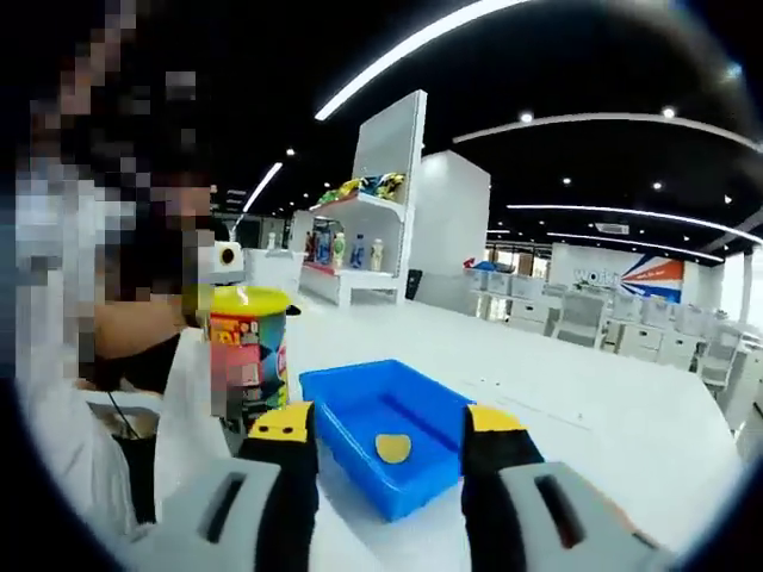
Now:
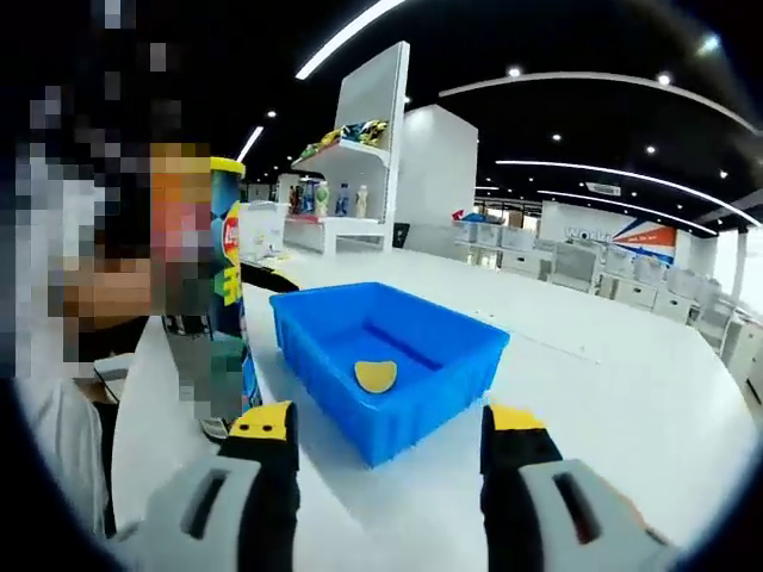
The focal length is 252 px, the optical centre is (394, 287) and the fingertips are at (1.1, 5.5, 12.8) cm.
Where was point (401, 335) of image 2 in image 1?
[415, 409]
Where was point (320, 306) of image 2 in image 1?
[343, 383]
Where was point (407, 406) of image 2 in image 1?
[421, 479]
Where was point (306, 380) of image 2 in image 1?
[333, 449]
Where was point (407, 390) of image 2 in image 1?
[421, 464]
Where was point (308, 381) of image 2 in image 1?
[334, 450]
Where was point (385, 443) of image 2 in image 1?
[403, 506]
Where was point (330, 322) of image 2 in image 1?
[352, 395]
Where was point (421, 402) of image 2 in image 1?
[433, 475]
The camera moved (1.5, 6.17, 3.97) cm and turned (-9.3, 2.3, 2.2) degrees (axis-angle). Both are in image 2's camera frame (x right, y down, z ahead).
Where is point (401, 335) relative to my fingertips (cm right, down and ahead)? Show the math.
Same point in image 1: (415, 409)
Lens distortion: too large to triangulate
Depth by eye ≈ 34.0 cm
Right of the camera = (x - centre x) * depth / focal length = (401 - 394) * 34.0 / 252 = 0.9 cm
Down from the camera = (y - centre y) * depth / focal length = (335 - 287) * 34.0 / 252 = 6.5 cm
Offset = (right, down, depth) - fingertips = (0.9, 6.5, 34.0) - (1.1, 5.5, 12.8) = (-0.2, 1.0, 21.2) cm
Would closing now pinch that exact spot? no
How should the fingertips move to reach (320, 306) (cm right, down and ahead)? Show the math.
Same point in image 1: (343, 383)
Lens distortion: too large to triangulate
Depth by eye ≈ 32.8 cm
Right of the camera ≈ -10.0 cm
Down from the camera ≈ 2.7 cm
Offset = (right, down, depth) - fingertips = (-10.0, 2.7, 32.8) - (1.1, 5.5, 12.8) = (-11.1, -2.8, 20.0) cm
Would closing now pinch that exact spot? no
